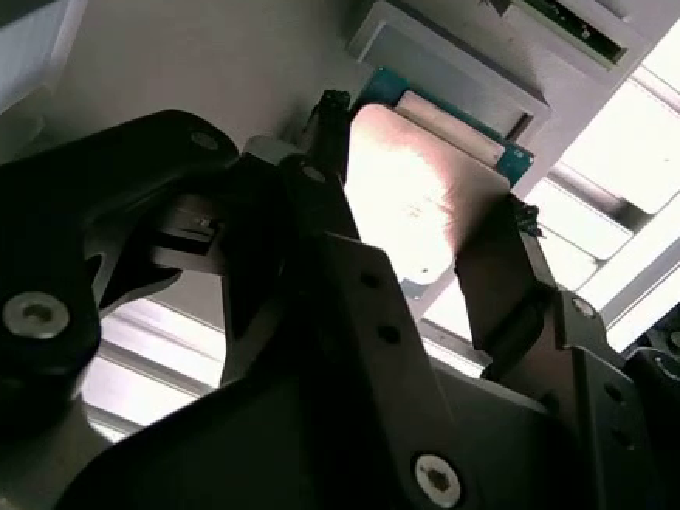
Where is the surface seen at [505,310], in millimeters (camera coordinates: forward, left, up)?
(132, -36, -12)

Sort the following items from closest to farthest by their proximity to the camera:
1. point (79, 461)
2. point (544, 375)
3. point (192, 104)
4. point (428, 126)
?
1. point (79, 461)
2. point (544, 375)
3. point (428, 126)
4. point (192, 104)

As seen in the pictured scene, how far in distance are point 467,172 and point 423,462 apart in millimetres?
92

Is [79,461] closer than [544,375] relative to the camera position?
Yes

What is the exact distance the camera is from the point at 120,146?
97mm

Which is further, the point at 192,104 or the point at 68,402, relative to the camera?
the point at 192,104

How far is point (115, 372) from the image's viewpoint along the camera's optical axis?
261 millimetres

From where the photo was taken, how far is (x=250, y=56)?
6.87 inches

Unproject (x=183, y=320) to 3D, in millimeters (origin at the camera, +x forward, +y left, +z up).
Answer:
(243, 60, -25)

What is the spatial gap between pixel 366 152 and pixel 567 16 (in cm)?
6.0

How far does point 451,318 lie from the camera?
23.6 cm

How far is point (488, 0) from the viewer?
0.524ft

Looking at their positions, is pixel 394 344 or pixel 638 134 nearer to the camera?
pixel 394 344

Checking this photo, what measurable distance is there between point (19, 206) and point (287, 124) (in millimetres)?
115

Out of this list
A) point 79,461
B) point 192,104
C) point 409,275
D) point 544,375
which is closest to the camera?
point 79,461

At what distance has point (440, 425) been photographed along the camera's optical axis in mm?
70

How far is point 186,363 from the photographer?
0.258 metres

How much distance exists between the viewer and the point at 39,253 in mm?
74

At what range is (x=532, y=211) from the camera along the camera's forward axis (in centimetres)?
14.5

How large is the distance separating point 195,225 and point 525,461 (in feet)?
0.215

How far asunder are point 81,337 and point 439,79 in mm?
124

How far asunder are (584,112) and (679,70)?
0.031m

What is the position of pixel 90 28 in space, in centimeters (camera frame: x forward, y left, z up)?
(17.3, 7.0, 6.4)
